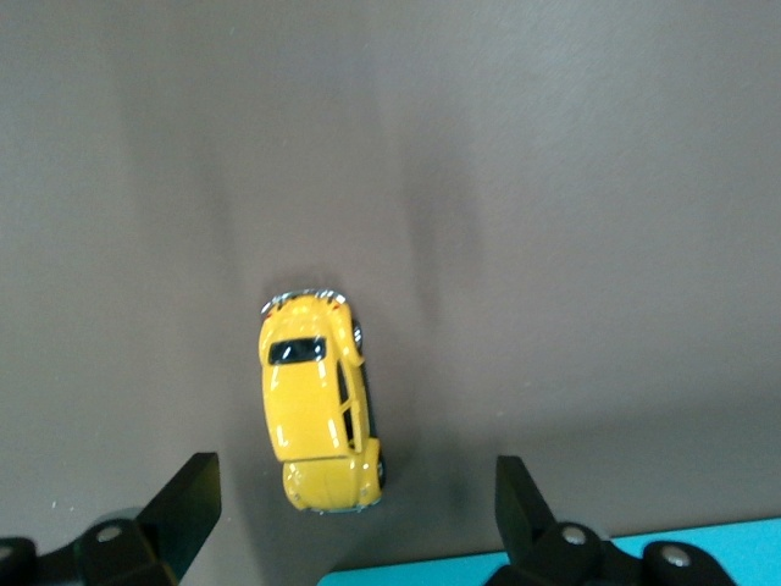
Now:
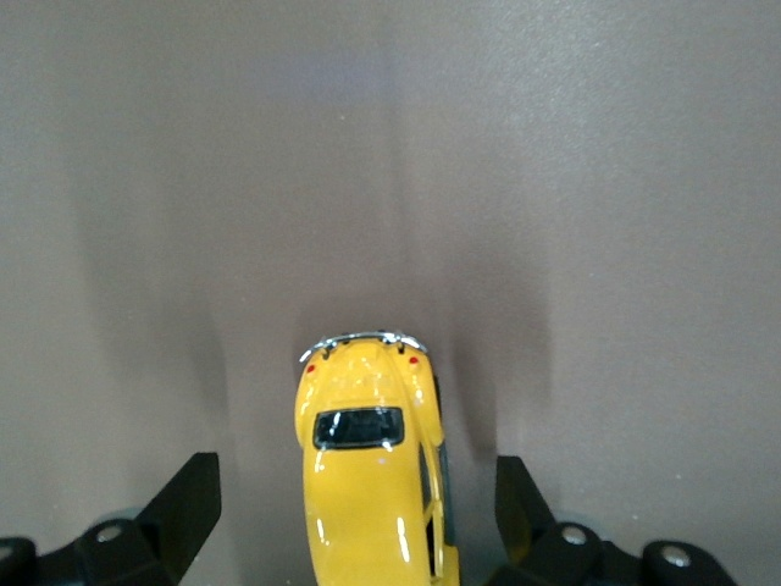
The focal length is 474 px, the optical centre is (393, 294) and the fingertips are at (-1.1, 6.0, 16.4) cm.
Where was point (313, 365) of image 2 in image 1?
[271, 314]
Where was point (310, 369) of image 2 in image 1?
[269, 316]
